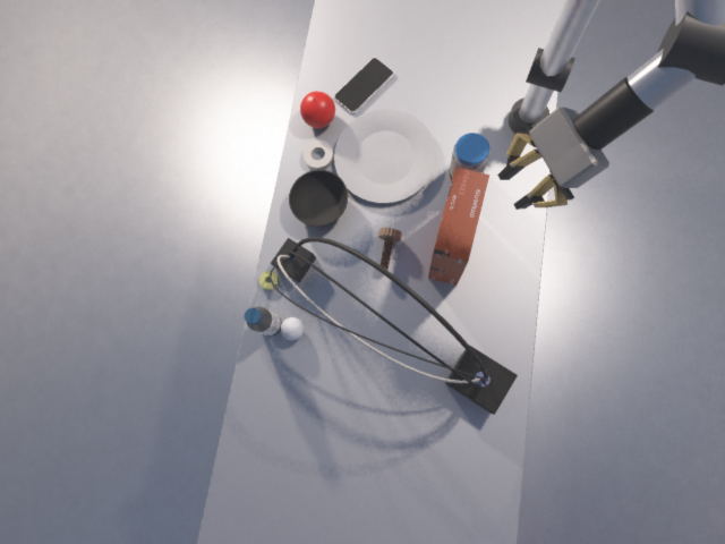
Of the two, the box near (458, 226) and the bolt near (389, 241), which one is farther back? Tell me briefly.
Probably the bolt.
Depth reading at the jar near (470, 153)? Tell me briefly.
Roughly 38.2 in from the viewpoint.
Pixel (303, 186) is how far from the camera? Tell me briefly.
Roughly 43.5 in.
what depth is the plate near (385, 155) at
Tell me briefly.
I'd say 44.3 in.
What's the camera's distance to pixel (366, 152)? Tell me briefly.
It's 44.5 in away.
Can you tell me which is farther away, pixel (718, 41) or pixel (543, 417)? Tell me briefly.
My answer is pixel (543, 417).
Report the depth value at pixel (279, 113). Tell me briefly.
Around 85.9 in.
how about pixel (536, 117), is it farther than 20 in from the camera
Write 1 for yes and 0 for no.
1
